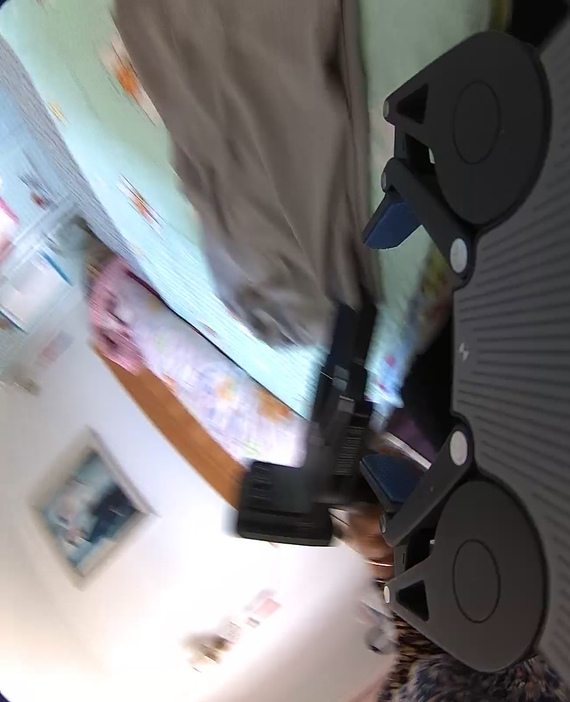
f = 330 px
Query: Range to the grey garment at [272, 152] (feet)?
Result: 0.8 ft
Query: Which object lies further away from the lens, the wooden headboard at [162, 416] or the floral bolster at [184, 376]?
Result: the wooden headboard
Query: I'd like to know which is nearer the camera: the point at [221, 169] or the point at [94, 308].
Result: the point at [221, 169]
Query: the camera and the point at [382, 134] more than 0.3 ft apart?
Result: yes
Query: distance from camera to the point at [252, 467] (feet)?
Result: 1.0 ft
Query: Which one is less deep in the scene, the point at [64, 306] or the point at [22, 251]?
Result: the point at [22, 251]
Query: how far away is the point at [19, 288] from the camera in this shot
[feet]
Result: 6.4 ft
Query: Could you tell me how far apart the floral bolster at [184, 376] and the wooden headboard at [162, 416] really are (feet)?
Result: 1.9 ft
